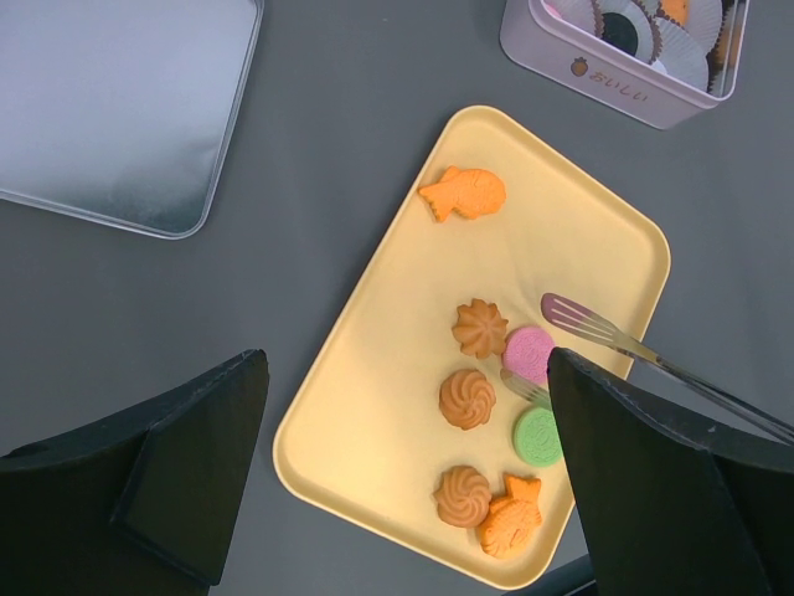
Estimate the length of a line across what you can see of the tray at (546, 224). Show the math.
Physical size ≈ 30.7 cm
Edge pixels: (390, 538), (588, 175)
Apparent size = √((588 − 390)² + (538 − 175)²) = 413 px
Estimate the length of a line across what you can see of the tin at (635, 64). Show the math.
Physical size ≈ 17.6 cm
Edge pixels: (519, 64), (738, 64)
Apparent size = 738 − 519 = 219 px
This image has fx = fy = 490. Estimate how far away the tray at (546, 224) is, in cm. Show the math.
Depth = focal length × physical size ÷ apparent size = 490 × 30.7 ÷ 413 = 36.4 cm
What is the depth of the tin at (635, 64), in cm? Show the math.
Depth = focal length × physical size ÷ apparent size = 490 × 17.6 ÷ 219 = 39.4 cm
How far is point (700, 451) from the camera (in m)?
0.072
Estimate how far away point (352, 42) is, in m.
0.345
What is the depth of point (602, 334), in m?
0.387
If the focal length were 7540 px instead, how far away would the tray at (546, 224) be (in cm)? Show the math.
Depth = focal length × physical size ÷ apparent size = 7540 × 30.7 ÷ 413 = 560.5 cm
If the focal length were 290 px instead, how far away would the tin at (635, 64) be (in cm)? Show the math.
Depth = focal length × physical size ÷ apparent size = 290 × 17.6 ÷ 219 = 23.3 cm
